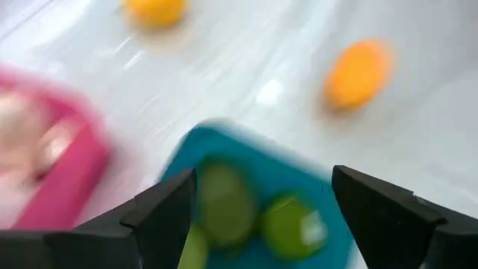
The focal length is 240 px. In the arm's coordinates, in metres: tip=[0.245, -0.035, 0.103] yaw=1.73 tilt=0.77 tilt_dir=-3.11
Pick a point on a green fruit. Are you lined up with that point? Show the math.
Green fruit: at (294, 229)
Where the gripper would land, going straight down: (244, 201)
Gap right in the image ~ 0.035 m
Gap up in the image ~ -0.018 m
Image right, in the arm's axes = (cos(yaw), sin(yaw)) = (cos(1.73), sin(1.73)) = (-0.159, 0.987)
Image up, in the arm's axes = (-sin(yaw), cos(yaw)) = (-0.987, -0.159)
Move = gap right * image right + gap up * image up = 0.035 * (-0.159, 0.987) + (-0.018) * (-0.987, -0.159) = (0.012, 0.037) m
New position = tip + move = (0.245, -0.035) + (0.012, 0.037) = (0.257, 0.002) m
Length of the move = sqrt(0.012**2 + 0.037**2) = 0.039 m
Lined up (within 0.02 m)? 0.039 >= 0.02, so no
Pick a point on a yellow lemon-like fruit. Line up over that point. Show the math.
Yellow lemon-like fruit: at (157, 13)
Where the gripper would land, going straight down: (244, 201)
Gap right in the image ~ -0.093 m
Gap up in the image ~ 0.208 m
Image right, in the arm's axes = (cos(yaw), sin(yaw)) = (cos(1.73), sin(1.73)) = (-0.159, 0.987)
Image up, in the arm's axes = (-sin(yaw), cos(yaw)) = (-0.987, -0.159)
Move = gap right * image right + gap up * image up = -0.093 * (-0.159, 0.987) + 0.208 * (-0.987, -0.159) = (-0.191, -0.125) m
New position = tip + move = (0.245, -0.035) + (-0.191, -0.125) = (0.054, -0.160) m
Length of the move = sqrt((-0.191)**2 + (-0.125)**2) = 0.228 m
Lined up before moving (within 0.02 m)? 0.228 >= 0.02, so no
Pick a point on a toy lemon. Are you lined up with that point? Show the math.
Toy lemon: at (359, 75)
Where the gripper would land, going straight down: (244, 201)
Gap right in the image ~ 0.106 m
Gap up in the image ~ 0.113 m
Image right, in the arm's axes = (cos(yaw), sin(yaw)) = (cos(1.73), sin(1.73)) = (-0.159, 0.987)
Image up, in the arm's axes = (-sin(yaw), cos(yaw)) = (-0.987, -0.159)
Move = gap right * image right + gap up * image up = 0.106 * (-0.159, 0.987) + 0.113 * (-0.987, -0.159) = (-0.128, 0.087) m
New position = tip + move = (0.245, -0.035) + (-0.128, 0.087) = (0.117, 0.052) m
Length of the move = sqrt((-0.128)**2 + 0.087**2) = 0.155 m
Lined up (within 0.02 m)? 0.155 >= 0.02, so no
